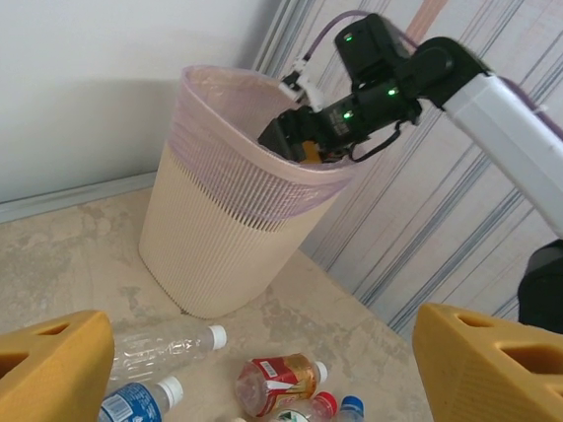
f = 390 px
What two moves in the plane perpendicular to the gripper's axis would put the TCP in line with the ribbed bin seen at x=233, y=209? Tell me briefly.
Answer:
Move 3.1 centimetres left and 15.5 centimetres down.
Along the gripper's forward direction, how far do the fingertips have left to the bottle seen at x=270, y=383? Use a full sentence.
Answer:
In the pointing direction, the distance still to close between the jaws and the bottle seen at x=270, y=383 is 24.0 centimetres.
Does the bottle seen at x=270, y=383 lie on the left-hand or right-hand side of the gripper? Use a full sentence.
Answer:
In this image, the bottle seen at x=270, y=383 sits on the gripper's right.
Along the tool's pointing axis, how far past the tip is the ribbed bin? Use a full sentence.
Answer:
The ribbed bin lies ahead of the gripper tips, along the gripper axis, by 32.5 centimetres.
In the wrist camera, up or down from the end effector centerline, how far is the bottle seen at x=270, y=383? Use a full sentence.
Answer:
The gripper-frame vertical offset from the gripper line to the bottle seen at x=270, y=383 comes out to 34.8 centimetres down.
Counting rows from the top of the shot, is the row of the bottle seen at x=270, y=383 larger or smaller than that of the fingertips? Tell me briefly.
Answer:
The row number is larger for the bottle seen at x=270, y=383.
